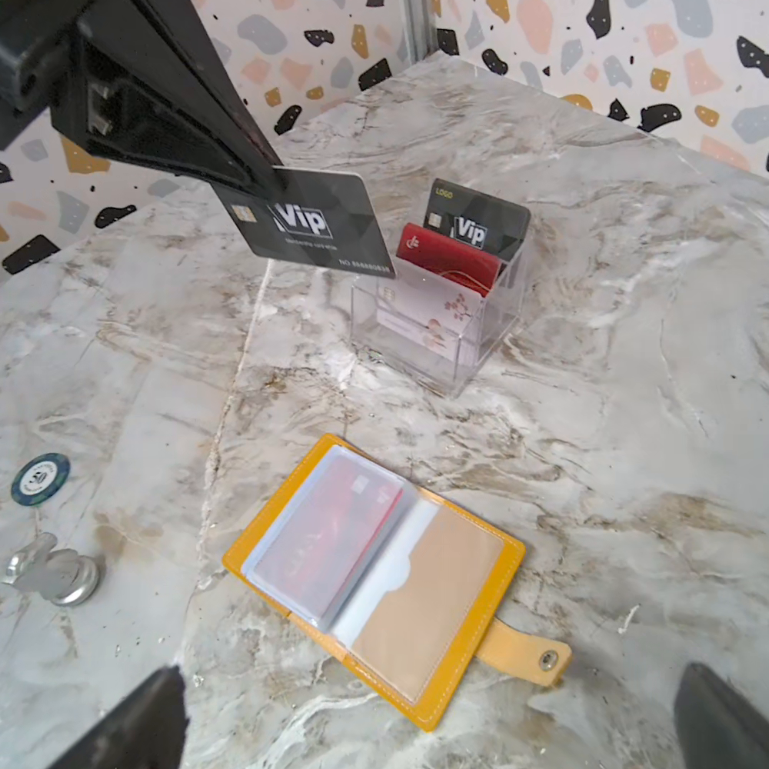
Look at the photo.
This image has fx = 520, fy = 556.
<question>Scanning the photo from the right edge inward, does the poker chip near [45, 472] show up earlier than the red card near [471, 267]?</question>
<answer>no</answer>
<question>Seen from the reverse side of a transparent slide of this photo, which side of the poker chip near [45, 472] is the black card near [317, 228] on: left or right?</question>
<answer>left</answer>
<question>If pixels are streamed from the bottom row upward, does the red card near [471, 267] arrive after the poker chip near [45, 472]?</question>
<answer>yes</answer>
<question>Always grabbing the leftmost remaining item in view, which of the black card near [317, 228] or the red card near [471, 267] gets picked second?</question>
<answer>the red card</answer>
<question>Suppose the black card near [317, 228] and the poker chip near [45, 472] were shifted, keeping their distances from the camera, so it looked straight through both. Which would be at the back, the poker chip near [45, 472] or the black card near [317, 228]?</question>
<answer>the poker chip</answer>
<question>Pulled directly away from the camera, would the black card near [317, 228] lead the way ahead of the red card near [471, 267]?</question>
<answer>no</answer>
